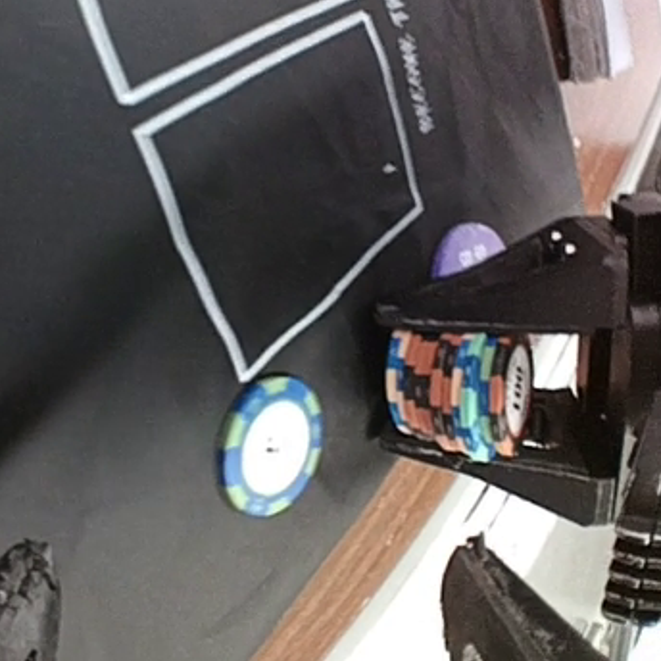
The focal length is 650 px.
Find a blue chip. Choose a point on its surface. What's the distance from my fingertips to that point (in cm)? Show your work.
Where the fingertips would meet: at (251, 580), depth ≈ 9.3 cm
Blue chip: at (271, 437), depth ≈ 17.1 cm
Ahead = object depth − fingertip depth = 17.1 − 9.3 = 7.8 cm
Right of the fingertips ≈ 0.6 cm
Down from the fingertips ≈ -0.2 cm
Total distance = √(ahead² + right² + down²) = √(7.8² + 0.6² + (-0.2)²) = 7.8 cm
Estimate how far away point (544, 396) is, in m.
0.18
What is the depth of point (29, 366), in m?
0.12
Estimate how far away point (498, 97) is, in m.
0.26
